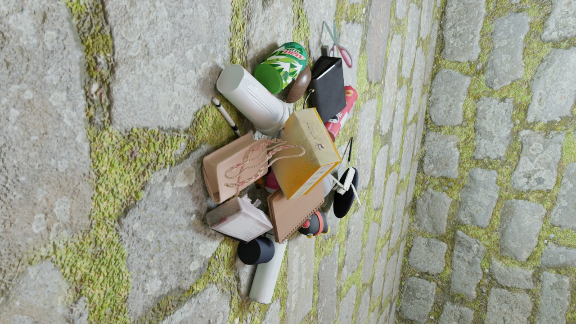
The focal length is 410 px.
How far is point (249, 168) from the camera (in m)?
0.841
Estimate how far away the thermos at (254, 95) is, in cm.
95.8
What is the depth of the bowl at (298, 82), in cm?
113.2
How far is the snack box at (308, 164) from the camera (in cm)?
97.8
